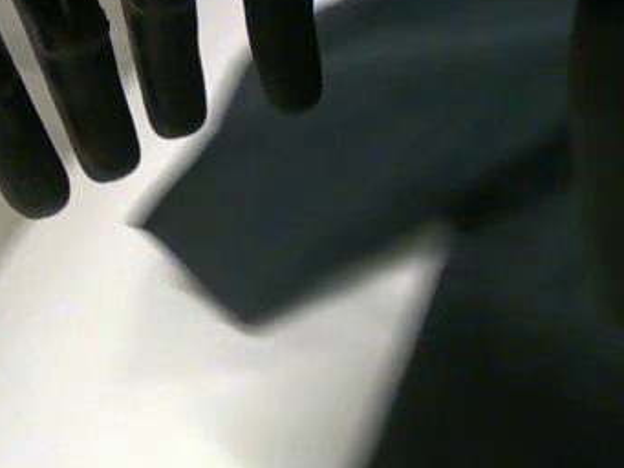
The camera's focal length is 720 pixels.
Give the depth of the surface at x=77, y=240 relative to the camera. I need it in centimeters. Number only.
57.4
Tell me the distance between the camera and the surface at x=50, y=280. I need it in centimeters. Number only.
56.3
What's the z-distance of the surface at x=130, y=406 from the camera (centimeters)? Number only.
37.5
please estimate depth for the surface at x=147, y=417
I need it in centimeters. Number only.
35.9
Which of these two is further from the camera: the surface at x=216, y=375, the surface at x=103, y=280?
surface at x=103, y=280
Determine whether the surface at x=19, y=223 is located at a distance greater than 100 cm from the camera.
no
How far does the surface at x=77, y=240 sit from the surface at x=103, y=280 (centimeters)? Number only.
9.6
